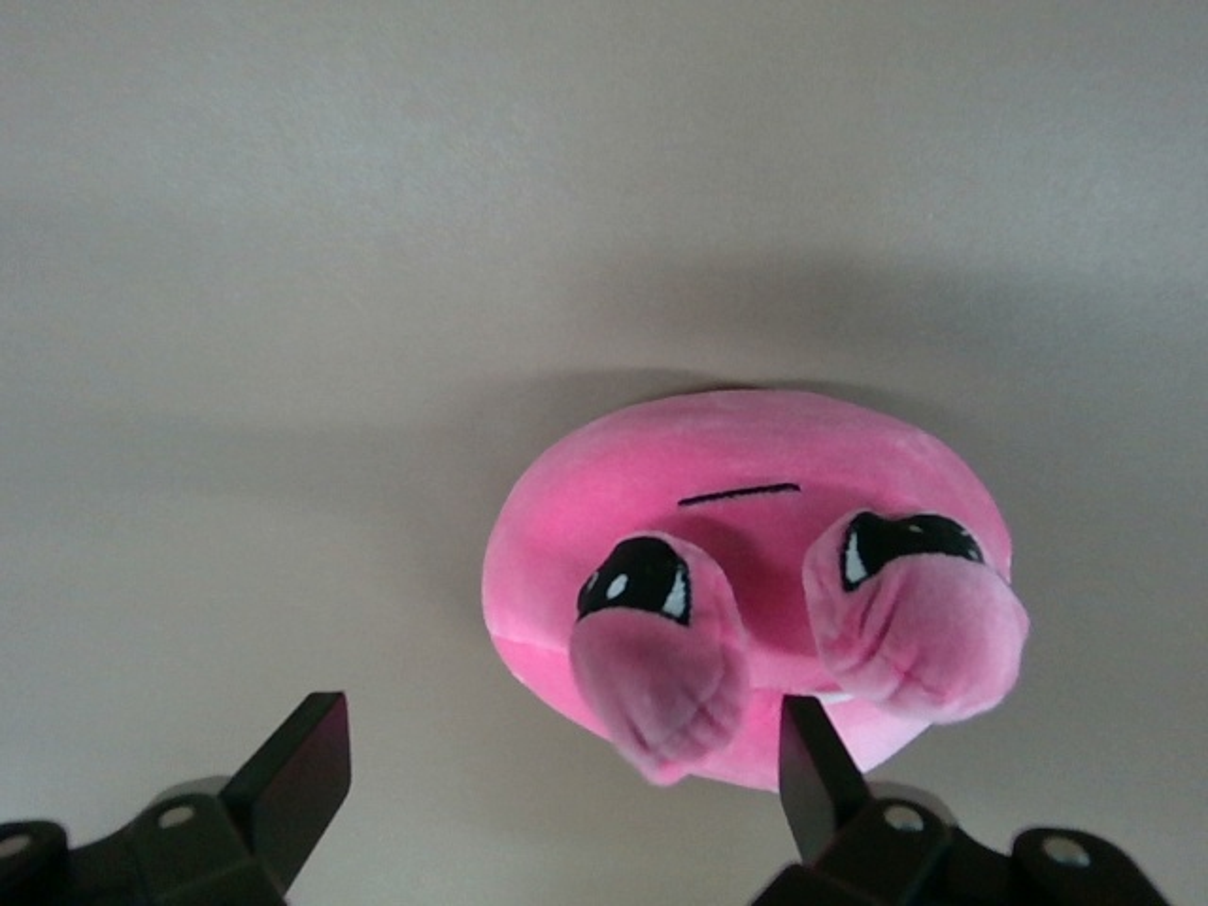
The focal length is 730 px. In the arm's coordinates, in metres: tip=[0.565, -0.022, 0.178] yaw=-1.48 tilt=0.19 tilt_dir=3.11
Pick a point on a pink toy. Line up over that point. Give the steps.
Pink toy: at (755, 548)
Where the gripper would land: (580, 612)
Gap right in the picture ≈ 0.048 m
Gap up in the picture ≈ 0.030 m
Picture right, in the arm's axes = (cos(yaw), sin(yaw)) = (cos(-1.48), sin(-1.48)) = (0.091, -0.996)
Picture up, in the arm's axes = (-sin(yaw), cos(yaw)) = (0.996, 0.091)
Move = gap right × picture right + gap up × picture up = 0.048 × (0.091, -0.996) + 0.030 × (0.996, 0.091) = (0.034, -0.045) m
New position = tip + move = (0.565, -0.022) + (0.034, -0.045) = (0.599, -0.067) m
Distance to move = √(0.034² + (-0.045)²) = 0.056 m
Lined up already (within 0.02 m)? 0.056 ≥ 0.02, so no
